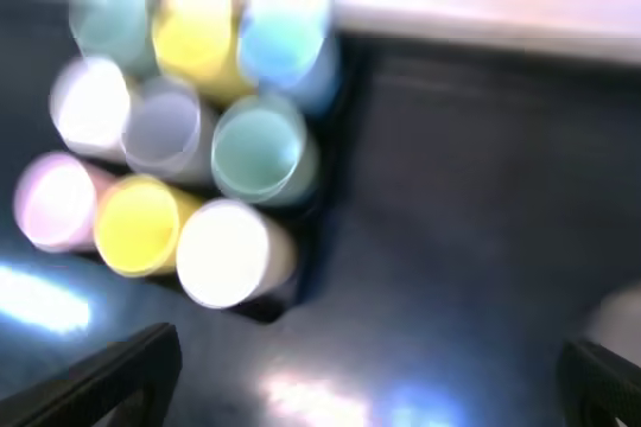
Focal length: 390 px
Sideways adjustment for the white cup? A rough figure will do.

left: 105 mm

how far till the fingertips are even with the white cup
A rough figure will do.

approximately 162 mm

